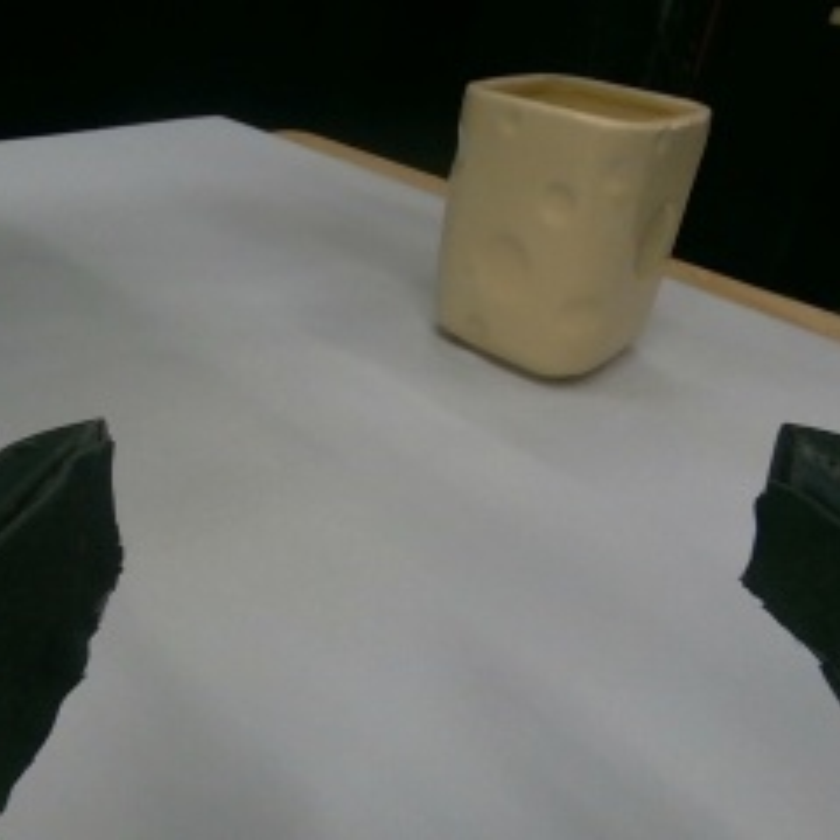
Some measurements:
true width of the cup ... 9.9 centimeters
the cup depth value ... 29.1 centimeters
